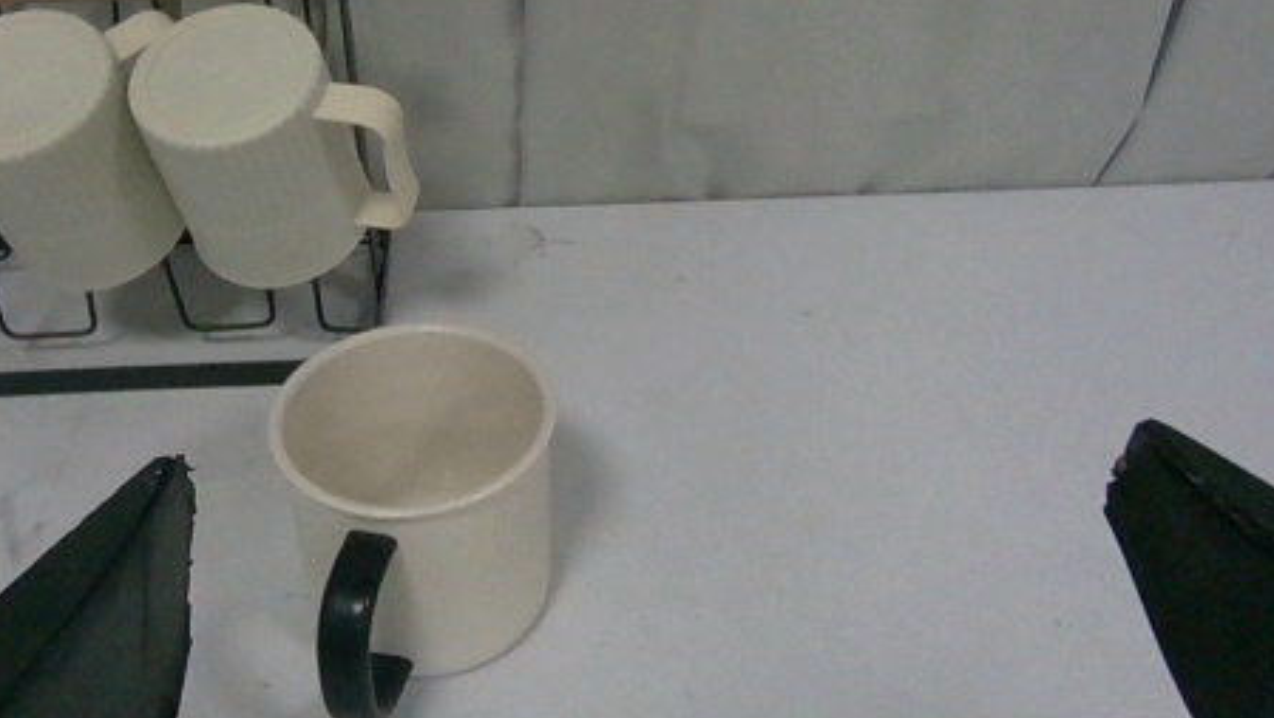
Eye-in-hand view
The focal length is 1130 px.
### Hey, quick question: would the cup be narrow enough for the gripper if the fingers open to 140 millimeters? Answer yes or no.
yes

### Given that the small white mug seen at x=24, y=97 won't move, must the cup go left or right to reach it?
left

